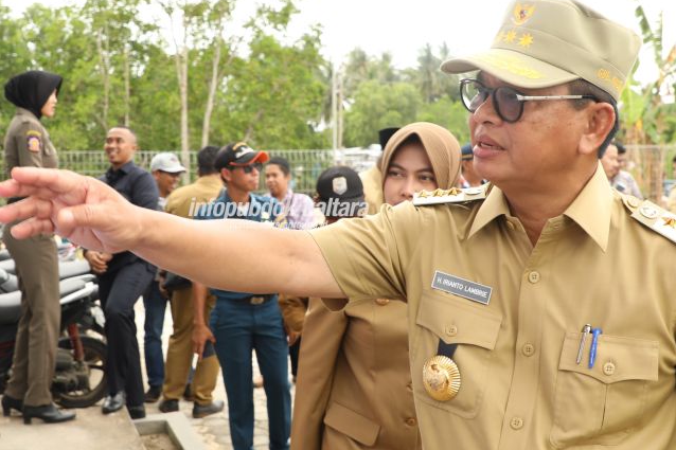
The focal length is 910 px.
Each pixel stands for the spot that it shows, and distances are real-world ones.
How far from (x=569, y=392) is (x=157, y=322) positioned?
5.67 m

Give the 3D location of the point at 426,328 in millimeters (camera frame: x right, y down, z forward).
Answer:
(212, 251, 2235)

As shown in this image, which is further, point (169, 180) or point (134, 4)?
point (134, 4)

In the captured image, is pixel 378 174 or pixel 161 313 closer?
pixel 378 174

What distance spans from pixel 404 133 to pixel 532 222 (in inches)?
50.5

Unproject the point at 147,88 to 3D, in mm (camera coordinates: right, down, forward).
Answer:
(-5164, -3708, 24483)

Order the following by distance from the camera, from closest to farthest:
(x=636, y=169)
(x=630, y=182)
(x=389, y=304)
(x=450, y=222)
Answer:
(x=450, y=222) < (x=389, y=304) < (x=630, y=182) < (x=636, y=169)

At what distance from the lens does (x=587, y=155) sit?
7.23 ft

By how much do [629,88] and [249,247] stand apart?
21.9 meters

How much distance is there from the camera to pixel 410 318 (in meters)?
2.31

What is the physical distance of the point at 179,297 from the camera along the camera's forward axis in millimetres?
6869

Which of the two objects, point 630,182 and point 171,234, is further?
point 630,182

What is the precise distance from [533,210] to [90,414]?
180 inches

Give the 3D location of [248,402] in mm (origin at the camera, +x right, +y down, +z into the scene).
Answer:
(-520, 1028, 5275)

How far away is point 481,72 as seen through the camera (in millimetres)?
2200

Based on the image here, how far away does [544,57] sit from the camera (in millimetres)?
2178

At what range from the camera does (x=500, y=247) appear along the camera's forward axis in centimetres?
223

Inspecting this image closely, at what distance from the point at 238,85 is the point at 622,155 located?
1676 cm

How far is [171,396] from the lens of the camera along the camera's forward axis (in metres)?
6.75

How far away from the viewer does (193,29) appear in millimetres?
23725

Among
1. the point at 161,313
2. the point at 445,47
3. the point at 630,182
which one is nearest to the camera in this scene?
the point at 161,313

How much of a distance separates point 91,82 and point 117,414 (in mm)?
18933

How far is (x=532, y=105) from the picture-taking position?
2.13 metres
